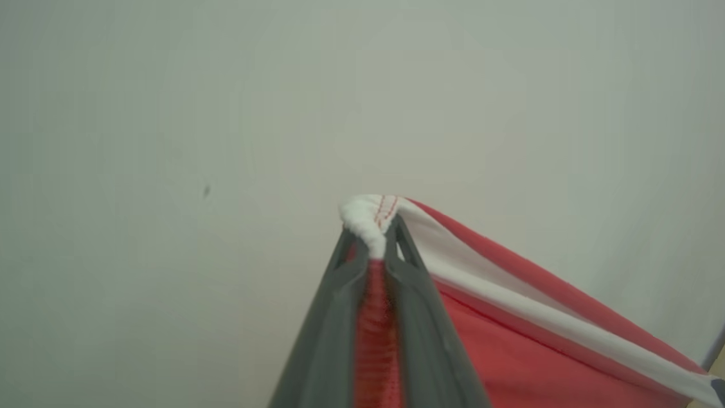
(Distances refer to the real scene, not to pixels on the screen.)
Going straight from pixel <254, 79> to pixel <517, 65> covers 32cm.
The distance from the camera to pixel <318, 101> is 34cm.
A straight line from pixel <466, 58> to pixel <276, 65> would be 22cm long.
A straight line from pixel <414, 83> to pixel <318, 101> would be 11cm long.
The distance from the camera to pixel <254, 79> comes out to 32cm.
The depth of pixel <517, 65> is 39cm.
The camera is separated from pixel <423, 113> by 37cm.
